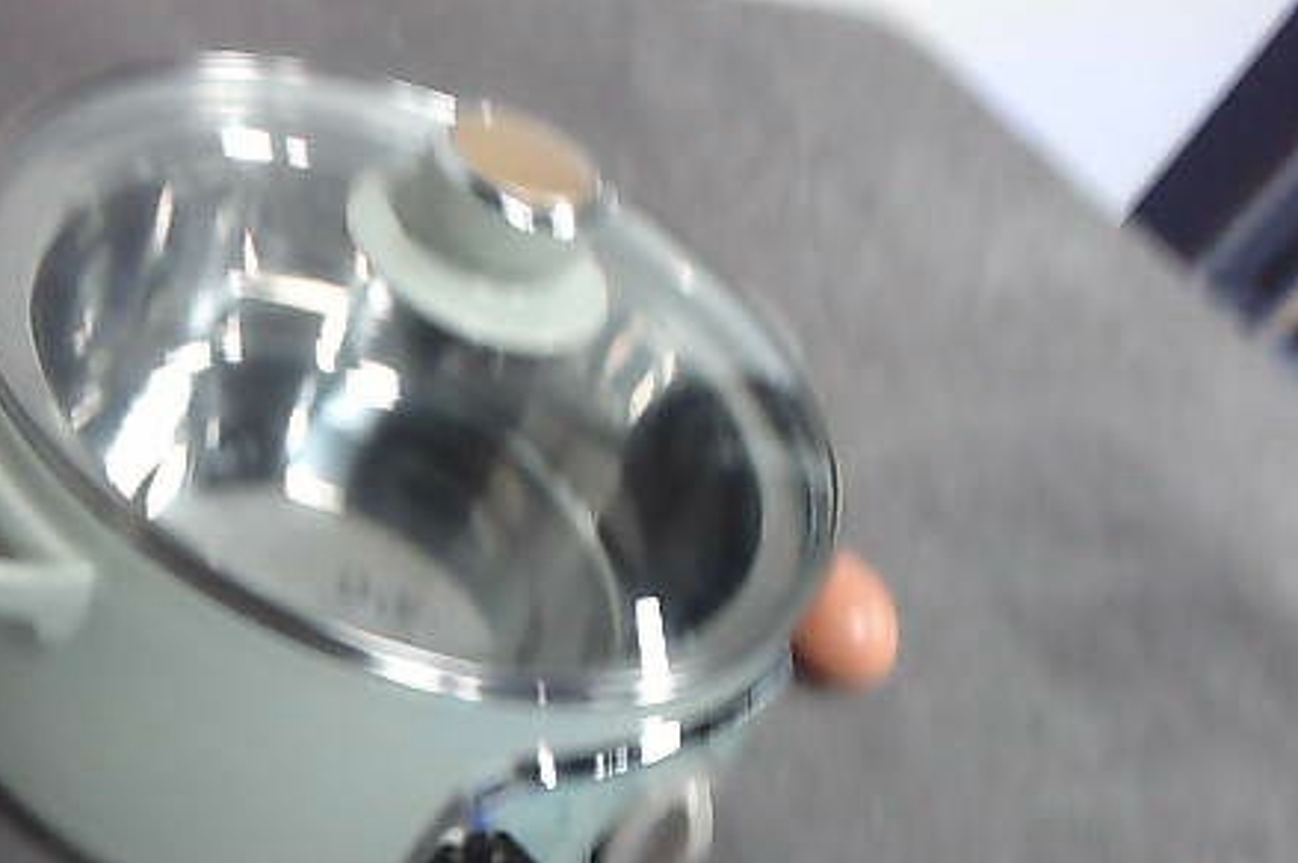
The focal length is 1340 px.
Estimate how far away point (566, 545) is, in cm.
46.3
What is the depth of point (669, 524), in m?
0.43
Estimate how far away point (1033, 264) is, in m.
0.88
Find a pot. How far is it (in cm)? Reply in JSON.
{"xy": [371, 503], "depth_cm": 48.3}
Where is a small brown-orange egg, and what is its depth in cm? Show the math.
Pixel: (850, 628)
Opposite edges: (826, 684), (881, 579)
Span in the image = sqrt((881 - 826)^2 + (684 - 579)^2) = 119 px
True span: about 4.9 cm
Depth = focal length * true span / span in the image = 1340 * 4.9 / 119 = 55.2 cm
